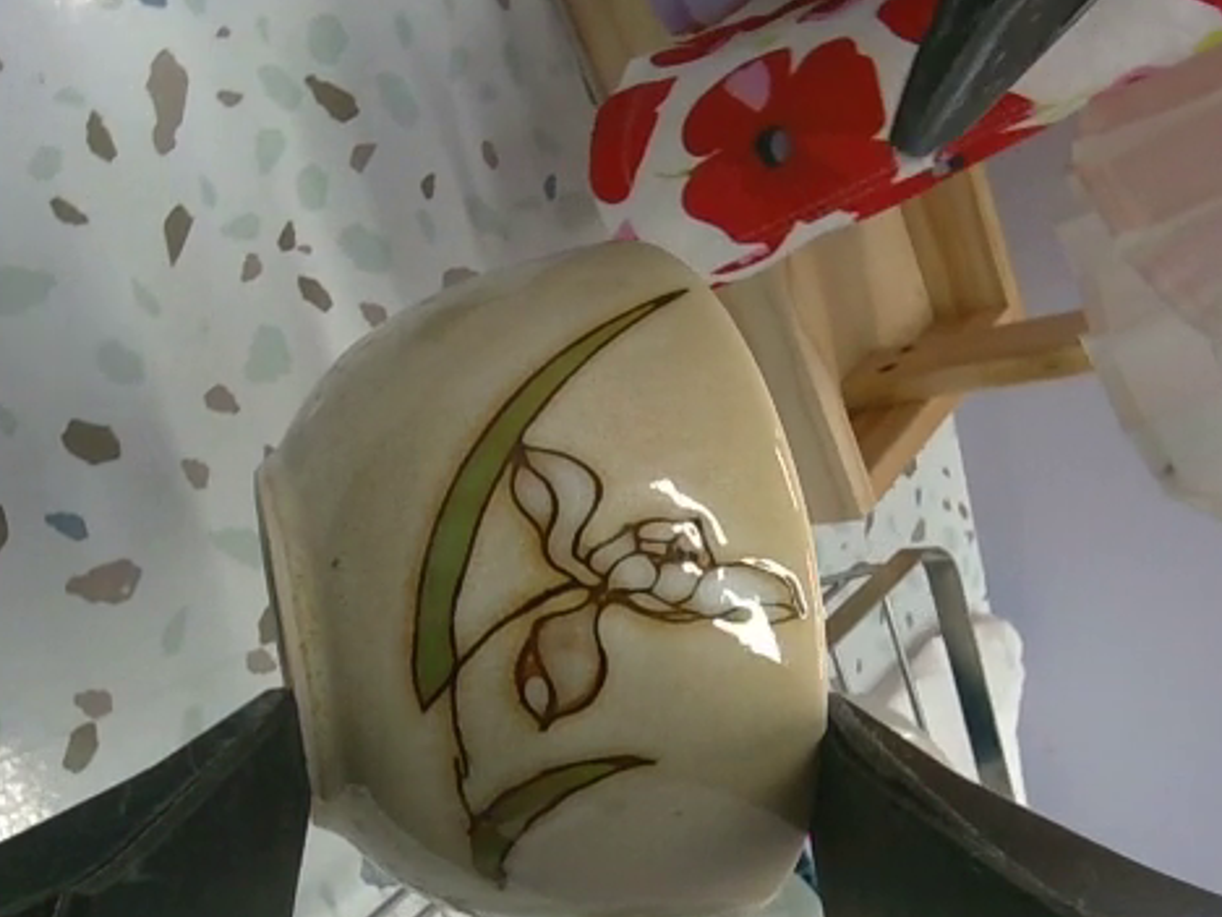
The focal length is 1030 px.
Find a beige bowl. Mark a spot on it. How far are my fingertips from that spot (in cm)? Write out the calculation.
Where the fingertips would meet: pixel (556, 714), depth ≈ 14.9 cm
Beige bowl: pixel (536, 529), depth ≈ 12.5 cm
Forward = object depth - fingertip depth = 12.5 - 14.9 = -2.4 cm
Right of the fingertips ≈ -0.2 cm
Down from the fingertips ≈ -2.5 cm
Distance = √(forward² + right² + down²) = √((-2.4)² + (-0.2)² + (-2.5)²) = 3.5 cm
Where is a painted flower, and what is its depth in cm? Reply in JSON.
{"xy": [659, 568], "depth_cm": 12.5}
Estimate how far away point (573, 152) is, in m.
0.421
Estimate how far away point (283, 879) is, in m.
0.131
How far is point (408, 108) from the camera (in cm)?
36.3
